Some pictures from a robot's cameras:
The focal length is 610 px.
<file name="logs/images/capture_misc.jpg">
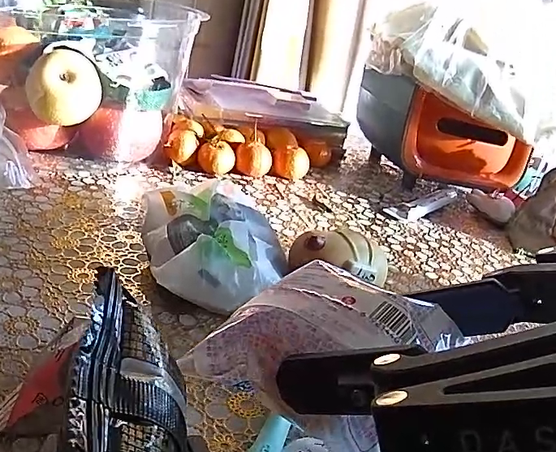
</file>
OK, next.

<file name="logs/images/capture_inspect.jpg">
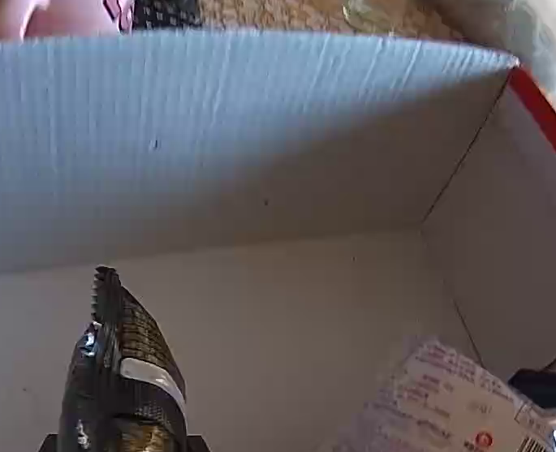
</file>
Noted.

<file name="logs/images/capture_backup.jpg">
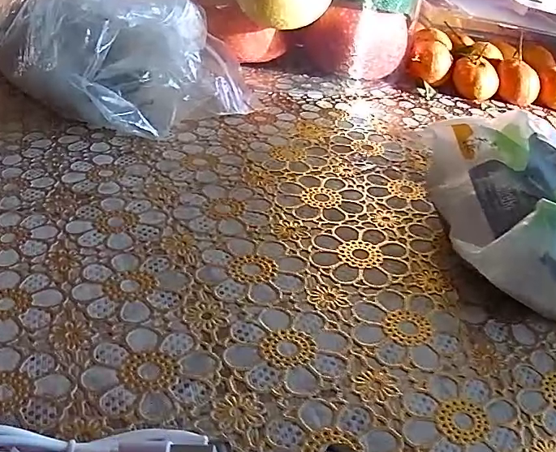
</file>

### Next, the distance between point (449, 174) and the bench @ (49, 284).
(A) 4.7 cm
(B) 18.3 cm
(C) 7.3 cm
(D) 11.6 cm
B

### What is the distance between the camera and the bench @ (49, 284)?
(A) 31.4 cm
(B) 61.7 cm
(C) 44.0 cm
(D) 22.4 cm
D

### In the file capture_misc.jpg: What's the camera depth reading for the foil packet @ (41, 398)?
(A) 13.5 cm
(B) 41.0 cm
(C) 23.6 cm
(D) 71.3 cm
C

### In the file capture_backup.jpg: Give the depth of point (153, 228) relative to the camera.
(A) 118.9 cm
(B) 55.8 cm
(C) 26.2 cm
C

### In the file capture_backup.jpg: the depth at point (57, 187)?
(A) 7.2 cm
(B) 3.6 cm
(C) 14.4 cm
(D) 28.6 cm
D

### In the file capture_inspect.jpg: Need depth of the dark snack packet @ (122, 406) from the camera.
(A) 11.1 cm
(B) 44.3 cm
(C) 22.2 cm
A

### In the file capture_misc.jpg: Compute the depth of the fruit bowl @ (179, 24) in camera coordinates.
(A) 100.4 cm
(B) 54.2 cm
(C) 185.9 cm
B

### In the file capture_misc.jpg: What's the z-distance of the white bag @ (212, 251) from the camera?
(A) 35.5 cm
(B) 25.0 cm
A

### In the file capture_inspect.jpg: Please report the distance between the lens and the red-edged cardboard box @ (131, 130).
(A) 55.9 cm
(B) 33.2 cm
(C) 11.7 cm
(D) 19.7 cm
D

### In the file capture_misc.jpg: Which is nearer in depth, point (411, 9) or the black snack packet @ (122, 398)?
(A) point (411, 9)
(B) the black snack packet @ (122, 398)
B

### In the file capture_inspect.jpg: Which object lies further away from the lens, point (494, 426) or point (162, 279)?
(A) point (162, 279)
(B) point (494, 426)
A

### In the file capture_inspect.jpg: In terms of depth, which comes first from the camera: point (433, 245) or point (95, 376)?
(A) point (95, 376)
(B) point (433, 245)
A

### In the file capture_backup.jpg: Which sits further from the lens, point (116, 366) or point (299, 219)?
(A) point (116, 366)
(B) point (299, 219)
B

